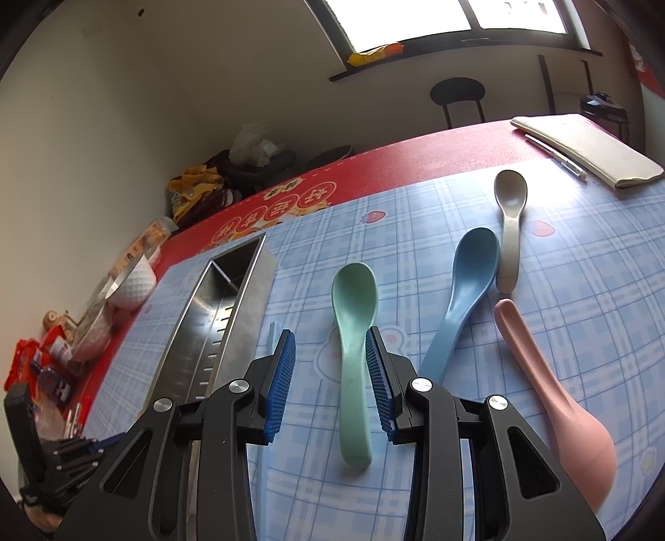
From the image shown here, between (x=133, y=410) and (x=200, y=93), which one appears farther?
(x=200, y=93)

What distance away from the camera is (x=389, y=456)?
113 millimetres

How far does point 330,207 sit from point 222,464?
34.0 centimetres

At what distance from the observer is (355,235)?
27.5 cm

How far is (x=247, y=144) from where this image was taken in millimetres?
981

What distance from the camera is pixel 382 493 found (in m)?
0.097

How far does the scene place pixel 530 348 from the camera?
0.353 feet

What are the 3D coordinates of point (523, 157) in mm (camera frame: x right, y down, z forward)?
(259, -157, 241)

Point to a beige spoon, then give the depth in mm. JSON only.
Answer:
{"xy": [510, 224], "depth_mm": 160}

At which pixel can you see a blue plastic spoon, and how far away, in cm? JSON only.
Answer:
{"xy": [465, 291], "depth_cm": 15.2}

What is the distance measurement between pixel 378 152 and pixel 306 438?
46.4cm

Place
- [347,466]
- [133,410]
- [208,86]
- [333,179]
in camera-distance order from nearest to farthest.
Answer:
1. [347,466]
2. [133,410]
3. [333,179]
4. [208,86]

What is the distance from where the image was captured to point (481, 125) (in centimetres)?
36.4

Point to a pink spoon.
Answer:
[552,399]

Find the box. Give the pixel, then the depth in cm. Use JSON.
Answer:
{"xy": [216, 325], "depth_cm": 27.3}

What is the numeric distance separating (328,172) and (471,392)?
45.3 cm

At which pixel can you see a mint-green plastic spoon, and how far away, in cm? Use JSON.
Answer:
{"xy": [353, 333], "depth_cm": 17.1}

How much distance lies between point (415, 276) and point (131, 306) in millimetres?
574

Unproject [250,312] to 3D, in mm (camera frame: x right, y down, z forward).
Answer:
(-70, 33, 224)

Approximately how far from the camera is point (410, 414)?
0.069 metres

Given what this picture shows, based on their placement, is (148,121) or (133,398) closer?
(133,398)

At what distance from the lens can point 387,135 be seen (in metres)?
1.040
